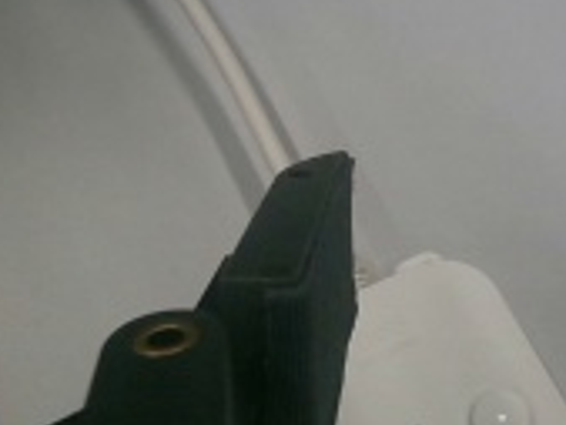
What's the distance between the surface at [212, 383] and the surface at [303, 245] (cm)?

2.0

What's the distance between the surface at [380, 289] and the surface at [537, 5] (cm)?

15.7

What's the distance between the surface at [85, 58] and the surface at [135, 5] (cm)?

3.1

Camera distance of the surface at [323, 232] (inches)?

3.3

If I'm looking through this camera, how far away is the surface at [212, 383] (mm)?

64

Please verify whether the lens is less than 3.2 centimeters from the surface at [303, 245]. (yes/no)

No

